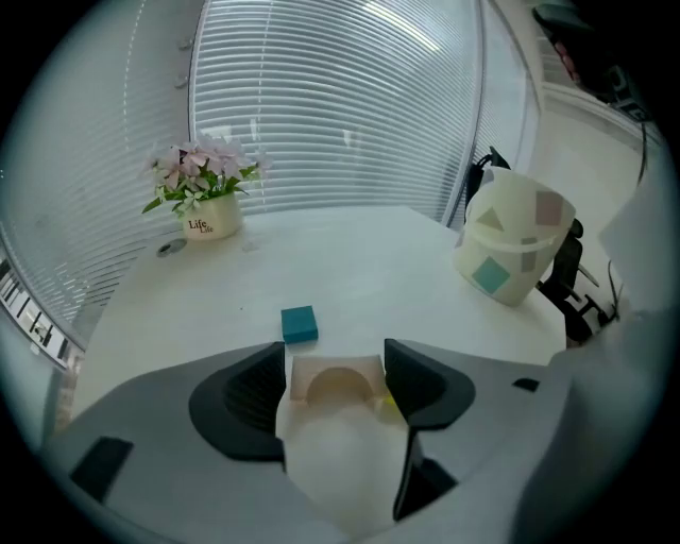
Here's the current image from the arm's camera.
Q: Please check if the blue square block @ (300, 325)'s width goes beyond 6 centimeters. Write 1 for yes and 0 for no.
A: 0
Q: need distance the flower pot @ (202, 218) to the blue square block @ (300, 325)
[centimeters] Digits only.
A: 27.5
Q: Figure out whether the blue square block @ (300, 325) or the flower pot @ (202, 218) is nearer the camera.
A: blue square block
